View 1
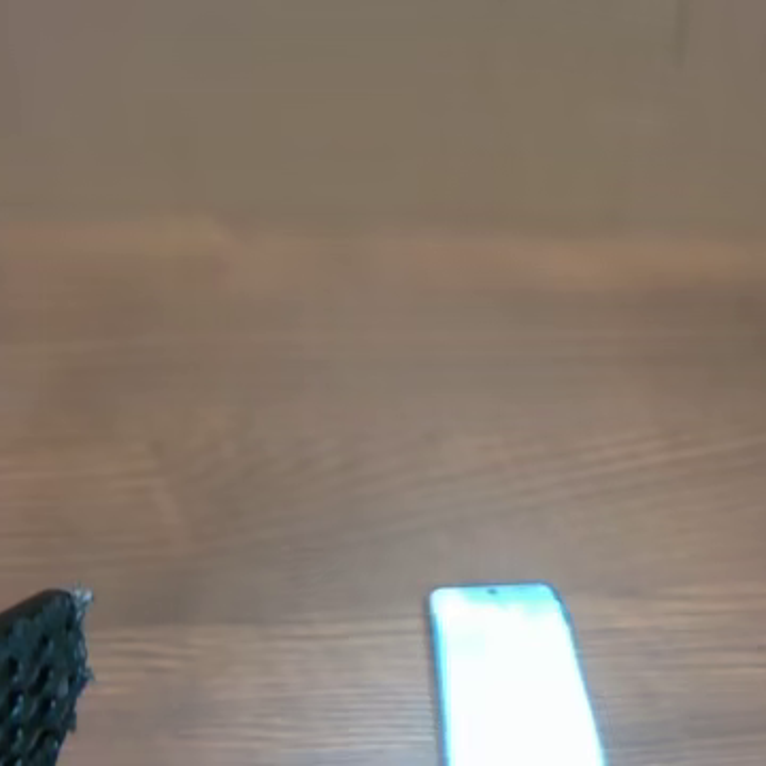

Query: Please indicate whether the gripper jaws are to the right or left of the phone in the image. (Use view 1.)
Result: Left
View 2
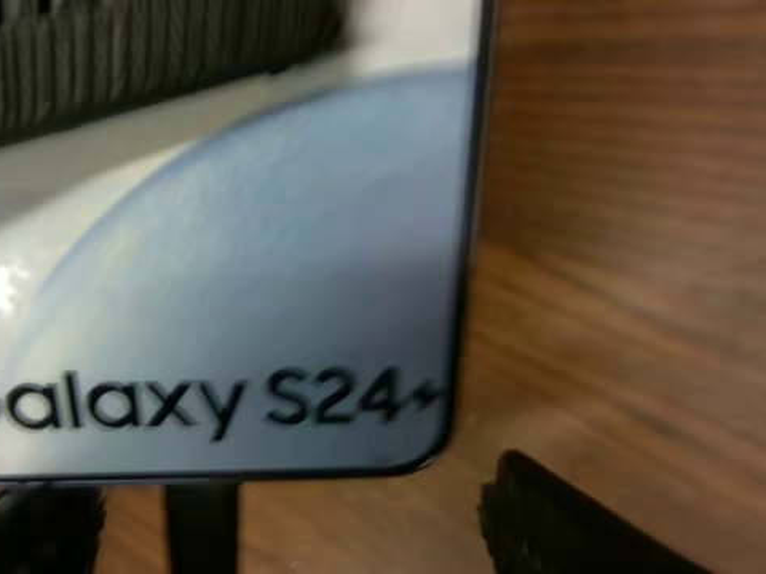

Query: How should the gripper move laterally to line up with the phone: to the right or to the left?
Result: Left
